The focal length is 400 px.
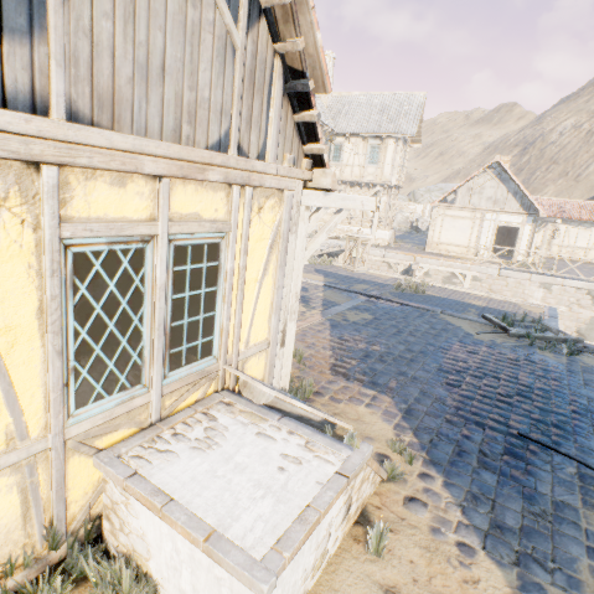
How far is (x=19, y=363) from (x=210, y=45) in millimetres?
2752

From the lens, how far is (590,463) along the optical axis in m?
5.18

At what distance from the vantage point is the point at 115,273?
2.82 metres

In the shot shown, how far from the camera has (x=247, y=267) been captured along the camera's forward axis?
4.16 meters

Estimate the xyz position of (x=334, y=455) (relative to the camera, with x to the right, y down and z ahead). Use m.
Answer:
(0.30, 1.33, 3.41)

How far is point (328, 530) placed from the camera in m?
3.09

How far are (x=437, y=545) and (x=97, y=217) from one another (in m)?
3.86

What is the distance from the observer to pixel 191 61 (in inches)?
117

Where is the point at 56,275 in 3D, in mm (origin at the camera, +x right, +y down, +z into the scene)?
(-1523, -134, 2407)

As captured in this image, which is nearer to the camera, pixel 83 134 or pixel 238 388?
pixel 83 134

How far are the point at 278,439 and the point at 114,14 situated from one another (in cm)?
339

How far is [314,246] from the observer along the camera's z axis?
5.18 m

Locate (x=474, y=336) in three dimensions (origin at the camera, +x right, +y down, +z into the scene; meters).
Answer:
(4.13, 0.92, 9.65)

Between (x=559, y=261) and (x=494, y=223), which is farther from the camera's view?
(x=559, y=261)

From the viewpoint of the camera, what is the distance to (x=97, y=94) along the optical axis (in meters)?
2.42

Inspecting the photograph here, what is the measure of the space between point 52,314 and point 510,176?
85.3 feet

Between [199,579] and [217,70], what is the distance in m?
3.75

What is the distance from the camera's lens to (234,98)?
343 cm

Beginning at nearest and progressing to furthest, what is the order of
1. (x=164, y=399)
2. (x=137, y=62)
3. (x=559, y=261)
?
(x=137, y=62), (x=164, y=399), (x=559, y=261)

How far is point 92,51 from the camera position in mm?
2330

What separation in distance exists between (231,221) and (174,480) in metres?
2.25

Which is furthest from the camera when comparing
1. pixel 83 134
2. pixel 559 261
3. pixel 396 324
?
pixel 559 261

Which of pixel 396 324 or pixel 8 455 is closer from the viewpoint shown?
pixel 8 455
